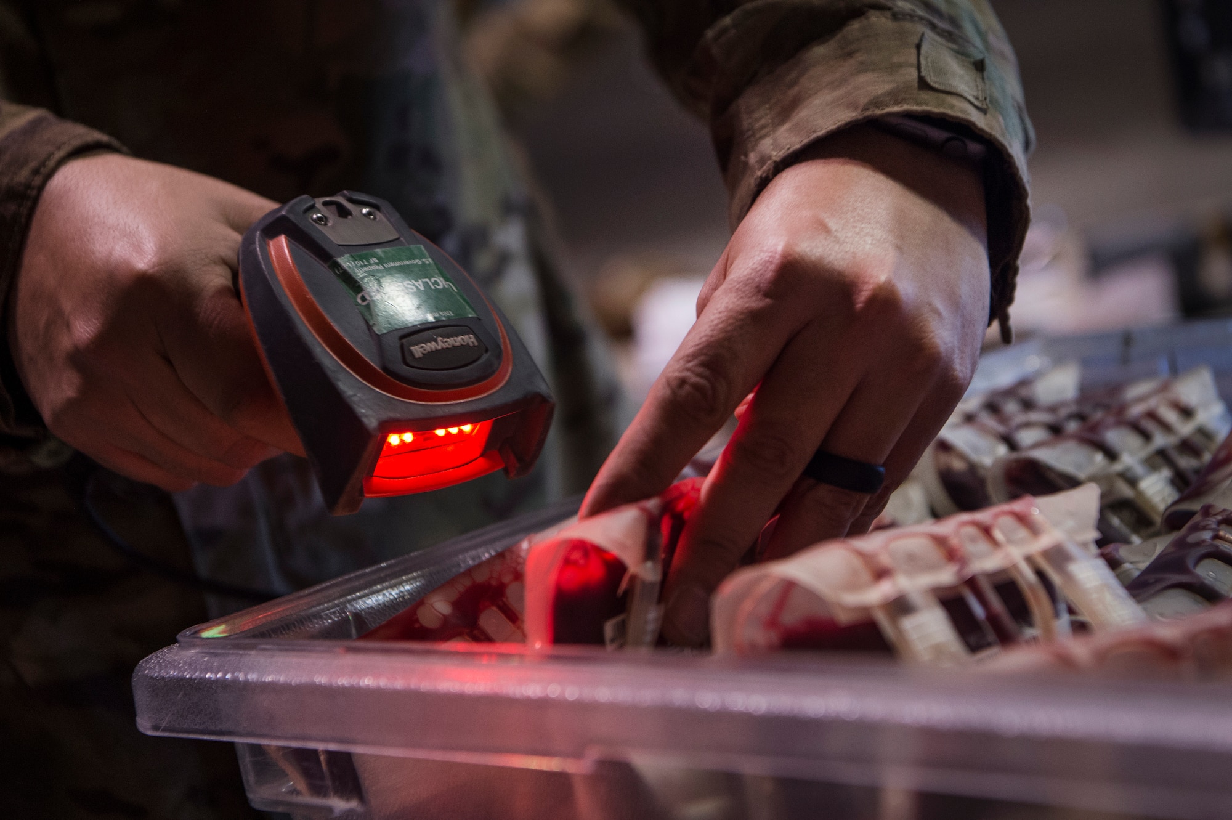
What's the straight distance from the handheld barcode scanner @ [387, 353] over to the black silicone ring @ [845, 473]? Roughly is fine. Use a full sentence.
Going straight from the handheld barcode scanner @ [387, 353] to the black silicone ring @ [845, 473] covers 14 cm.

What's the straight distance from the spot at pixel [618, 557] over to the spot at pixel [400, 300]? Roughly is fine. Use a full sentence.
Going straight from the spot at pixel [618, 557] to the spot at pixel [400, 300] covers 10 cm.

What's the straight distance from the spot at pixel [593, 540] over to the green sticker label @ [400, 287]? Roughly is fine. Use a full sentence.
Going straight from the spot at pixel [593, 540] to the green sticker label @ [400, 287] covers 10 cm.

Judge whether the black silicone ring @ [845, 473] lies more than 62 cm away from the camera. Write 1 for yes and 0 for no.
0

depth of the handheld barcode scanner @ [387, 353]
Roughly is fine. Use a full sentence.
The handheld barcode scanner @ [387, 353] is at a depth of 31 cm.

